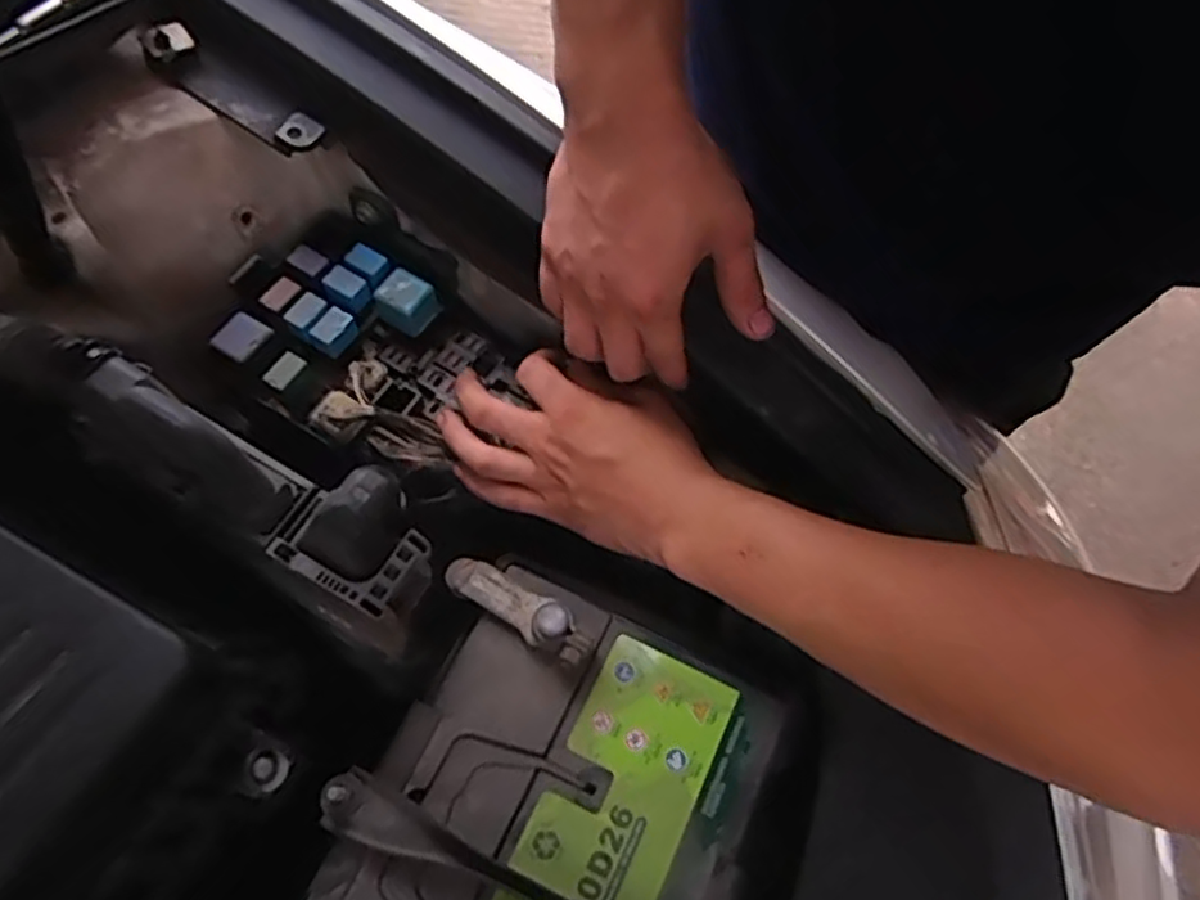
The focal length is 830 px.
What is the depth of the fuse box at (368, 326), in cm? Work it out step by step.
Endpoints: (211, 348), (528, 348)
Actual size ≈ 18.7 cm
Size in pixels = 528 - 211 = 317 px
Distance from the camera = focal length × actual size / size in pixels = 830 × 18.7 / 317 = 49.0 cm
